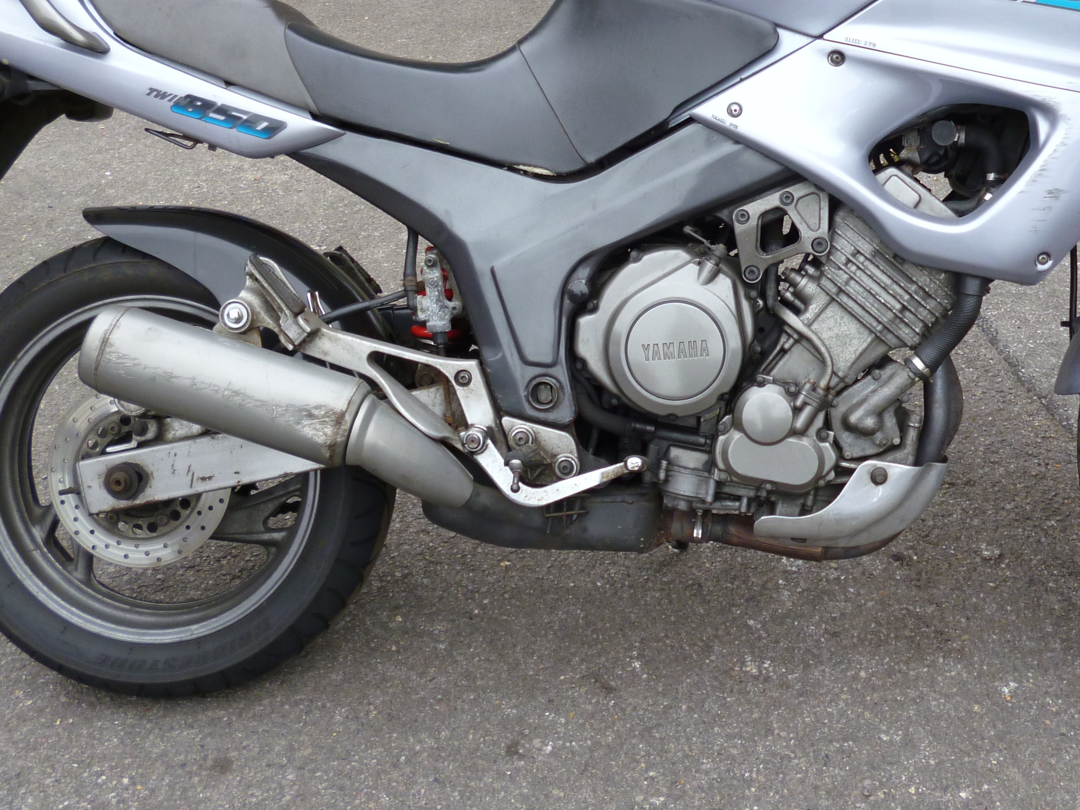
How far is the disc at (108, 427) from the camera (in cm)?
184.0
